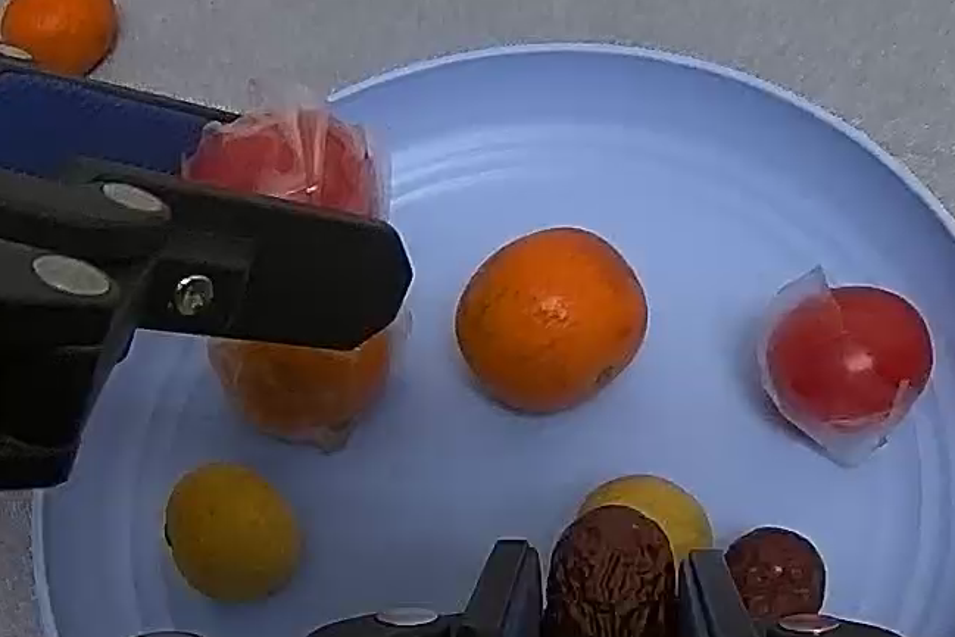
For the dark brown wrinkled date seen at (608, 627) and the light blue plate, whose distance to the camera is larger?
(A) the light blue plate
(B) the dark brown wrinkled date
(A)
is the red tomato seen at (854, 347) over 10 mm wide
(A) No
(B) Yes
(B)
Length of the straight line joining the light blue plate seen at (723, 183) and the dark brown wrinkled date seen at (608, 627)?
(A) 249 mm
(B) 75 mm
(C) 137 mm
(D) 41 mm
(C)
